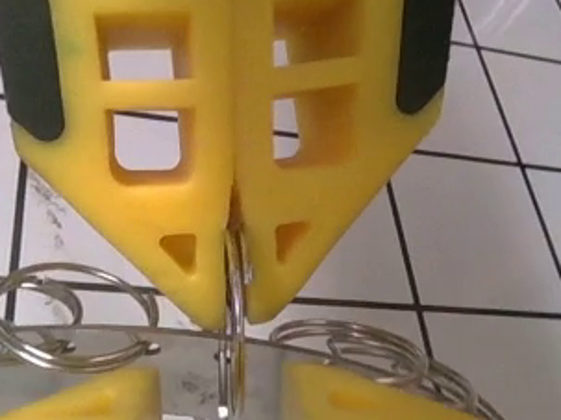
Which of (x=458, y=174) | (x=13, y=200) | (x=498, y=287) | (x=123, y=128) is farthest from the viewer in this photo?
(x=458, y=174)

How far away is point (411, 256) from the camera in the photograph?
0.401 m

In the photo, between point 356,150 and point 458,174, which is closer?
point 356,150

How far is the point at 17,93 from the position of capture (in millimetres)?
78

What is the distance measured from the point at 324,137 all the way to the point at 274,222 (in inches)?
0.50

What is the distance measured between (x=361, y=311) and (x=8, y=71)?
308 mm

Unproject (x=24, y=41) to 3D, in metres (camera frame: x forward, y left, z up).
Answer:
(0.076, 0.028, 0.018)

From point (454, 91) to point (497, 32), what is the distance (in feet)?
0.288

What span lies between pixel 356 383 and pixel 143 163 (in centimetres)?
29.2

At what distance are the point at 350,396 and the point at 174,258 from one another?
27 mm

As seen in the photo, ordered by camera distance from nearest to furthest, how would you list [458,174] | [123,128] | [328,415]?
[328,415]
[123,128]
[458,174]

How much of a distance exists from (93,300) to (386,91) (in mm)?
255

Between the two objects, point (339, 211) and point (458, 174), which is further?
point (458, 174)

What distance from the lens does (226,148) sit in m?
0.086

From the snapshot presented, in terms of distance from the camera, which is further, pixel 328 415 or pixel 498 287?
pixel 498 287

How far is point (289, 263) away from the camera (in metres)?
0.095

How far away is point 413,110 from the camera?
0.295 ft

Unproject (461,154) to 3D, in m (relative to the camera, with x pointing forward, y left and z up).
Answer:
(0.457, -0.110, 0.035)

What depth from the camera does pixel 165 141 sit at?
0.376 meters

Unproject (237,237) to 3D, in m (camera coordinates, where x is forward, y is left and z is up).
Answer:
(0.094, 0.006, -0.003)

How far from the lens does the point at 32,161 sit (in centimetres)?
8.2

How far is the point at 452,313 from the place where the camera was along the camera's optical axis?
39.2cm

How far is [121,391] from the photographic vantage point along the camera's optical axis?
0.083 meters
